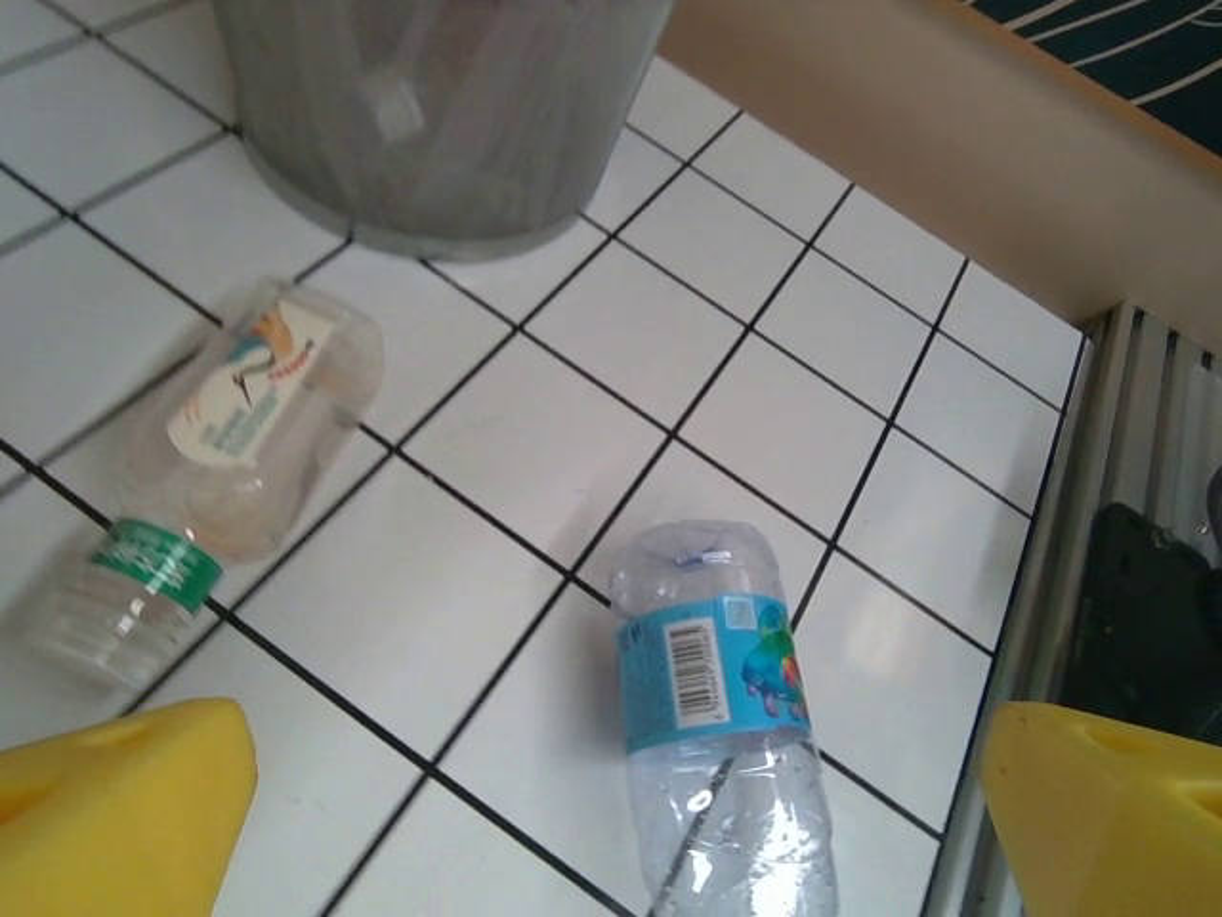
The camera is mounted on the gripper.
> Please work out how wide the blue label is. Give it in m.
I'd put it at 0.046 meters.
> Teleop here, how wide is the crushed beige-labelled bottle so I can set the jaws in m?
That'd be about 0.065 meters.
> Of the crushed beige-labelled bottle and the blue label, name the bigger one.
That would be the crushed beige-labelled bottle.
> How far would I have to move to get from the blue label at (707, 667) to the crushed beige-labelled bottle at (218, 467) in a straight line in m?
They're about 0.186 meters apart.
